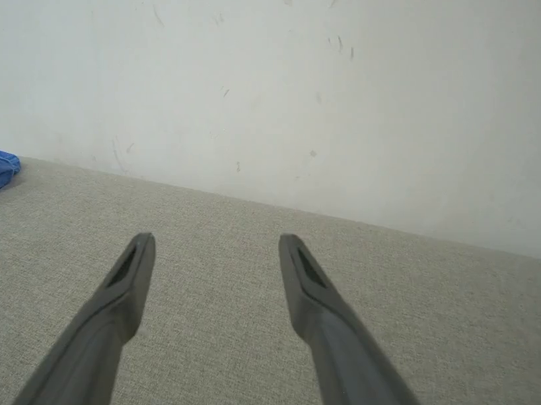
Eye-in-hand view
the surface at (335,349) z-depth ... 7.3 centimetres
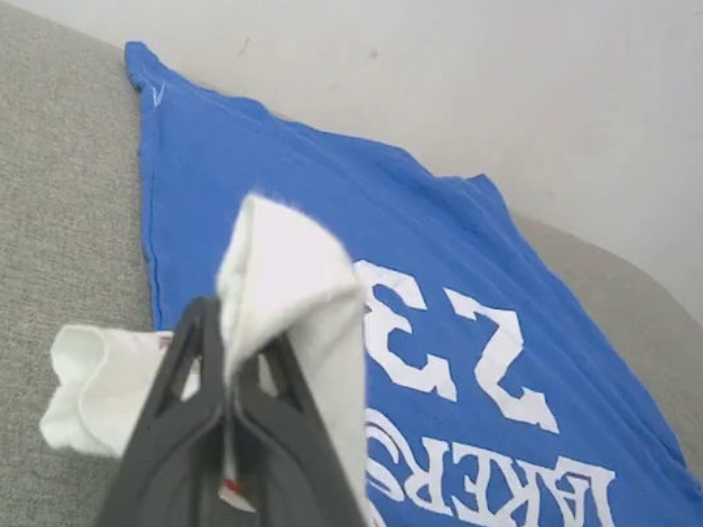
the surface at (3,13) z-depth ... 39.3 centimetres
